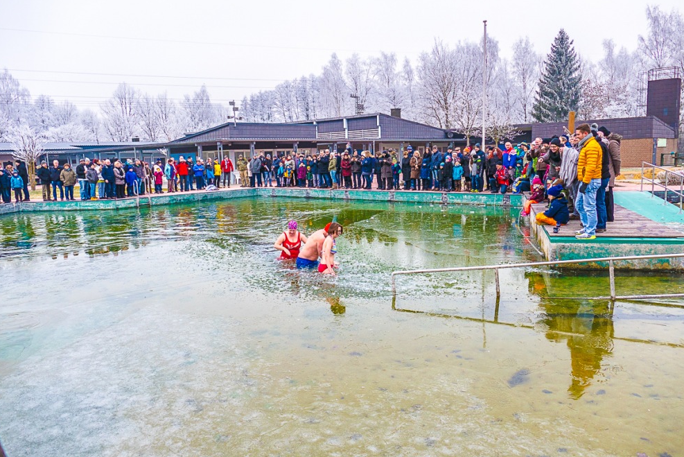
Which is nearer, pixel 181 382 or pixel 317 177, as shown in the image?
pixel 181 382

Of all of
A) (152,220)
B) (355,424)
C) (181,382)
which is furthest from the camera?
(152,220)

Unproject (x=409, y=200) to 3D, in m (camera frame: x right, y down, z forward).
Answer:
(2.66, -1.08, 20.24)

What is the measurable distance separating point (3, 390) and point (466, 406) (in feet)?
14.3

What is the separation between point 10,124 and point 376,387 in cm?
7743

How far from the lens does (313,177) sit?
25249 mm

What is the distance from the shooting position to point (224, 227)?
48.8 feet

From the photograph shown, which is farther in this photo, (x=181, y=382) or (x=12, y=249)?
(x=12, y=249)

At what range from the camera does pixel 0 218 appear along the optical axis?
1901cm

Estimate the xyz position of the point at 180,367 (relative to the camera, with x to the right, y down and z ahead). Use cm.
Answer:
(-168, 144, 533)

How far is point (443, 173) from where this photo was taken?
796 inches

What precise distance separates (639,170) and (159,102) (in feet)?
218

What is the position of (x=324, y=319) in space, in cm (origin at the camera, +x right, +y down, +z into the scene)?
(-22, 118, 667)

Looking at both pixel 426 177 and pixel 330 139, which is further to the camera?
pixel 330 139

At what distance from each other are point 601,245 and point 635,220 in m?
2.29

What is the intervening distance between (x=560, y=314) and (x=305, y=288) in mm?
3702

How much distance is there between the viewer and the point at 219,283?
859cm

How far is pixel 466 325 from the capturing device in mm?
6290

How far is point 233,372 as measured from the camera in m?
5.18

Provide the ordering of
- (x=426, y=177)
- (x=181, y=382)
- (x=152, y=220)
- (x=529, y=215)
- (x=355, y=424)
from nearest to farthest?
(x=355, y=424) → (x=181, y=382) → (x=529, y=215) → (x=152, y=220) → (x=426, y=177)

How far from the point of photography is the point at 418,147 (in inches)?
1581

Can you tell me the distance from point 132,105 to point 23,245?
226 ft

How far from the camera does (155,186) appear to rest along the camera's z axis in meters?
24.5
